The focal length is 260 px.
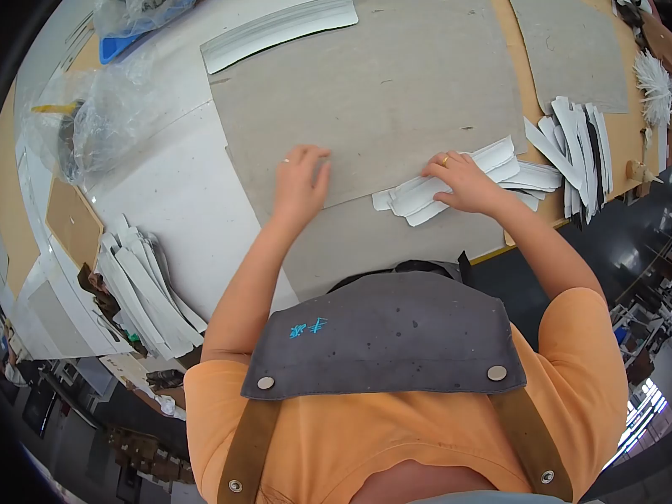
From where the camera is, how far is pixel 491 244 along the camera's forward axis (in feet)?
1.552

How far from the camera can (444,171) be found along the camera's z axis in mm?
353

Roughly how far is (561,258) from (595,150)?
0.431 metres

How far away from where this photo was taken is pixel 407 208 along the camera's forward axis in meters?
0.438

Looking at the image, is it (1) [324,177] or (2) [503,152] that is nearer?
(1) [324,177]

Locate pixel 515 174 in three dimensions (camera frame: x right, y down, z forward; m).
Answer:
(0.341, -0.149, 0.394)

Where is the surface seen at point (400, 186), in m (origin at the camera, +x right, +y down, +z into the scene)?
(0.110, -0.112, 0.425)

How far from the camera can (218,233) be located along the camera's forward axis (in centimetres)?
45.5

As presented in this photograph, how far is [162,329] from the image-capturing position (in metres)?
0.482

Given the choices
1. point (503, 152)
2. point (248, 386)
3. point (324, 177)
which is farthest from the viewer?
point (503, 152)

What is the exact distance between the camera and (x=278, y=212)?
33.5 cm

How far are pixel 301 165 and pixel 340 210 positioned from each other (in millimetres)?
139

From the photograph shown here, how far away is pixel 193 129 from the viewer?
14.12 inches

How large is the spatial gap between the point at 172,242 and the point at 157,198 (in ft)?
0.314

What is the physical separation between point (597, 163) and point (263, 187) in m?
0.780

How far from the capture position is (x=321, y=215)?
45.4 cm

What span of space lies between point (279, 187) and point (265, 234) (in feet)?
0.219

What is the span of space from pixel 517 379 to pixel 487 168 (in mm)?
393

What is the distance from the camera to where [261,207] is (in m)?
0.436

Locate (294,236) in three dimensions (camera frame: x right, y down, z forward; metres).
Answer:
(-0.054, -0.020, 0.335)

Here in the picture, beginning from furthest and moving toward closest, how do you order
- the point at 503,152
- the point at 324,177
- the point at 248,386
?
1. the point at 503,152
2. the point at 324,177
3. the point at 248,386

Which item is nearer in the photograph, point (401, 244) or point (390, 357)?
point (390, 357)
